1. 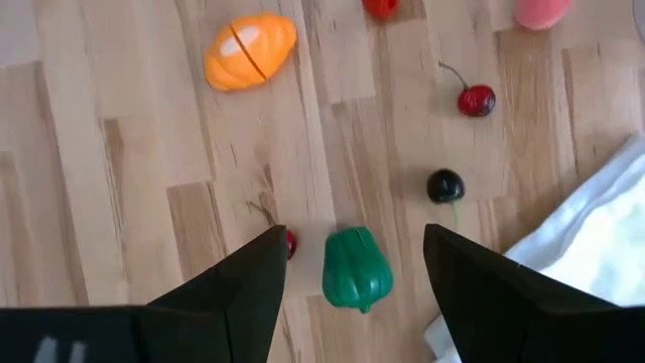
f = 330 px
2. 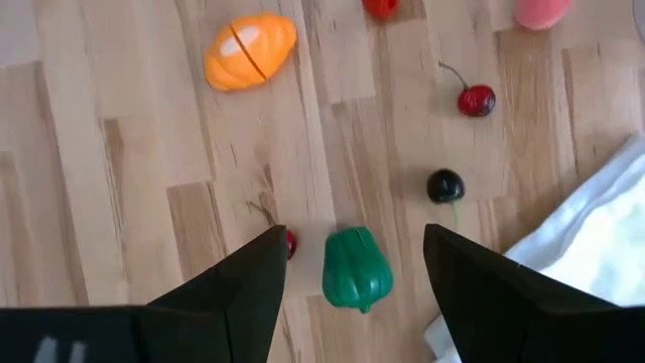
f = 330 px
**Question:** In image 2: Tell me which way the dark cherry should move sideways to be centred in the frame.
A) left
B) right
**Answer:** A

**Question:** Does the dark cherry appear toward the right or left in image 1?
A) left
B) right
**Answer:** B

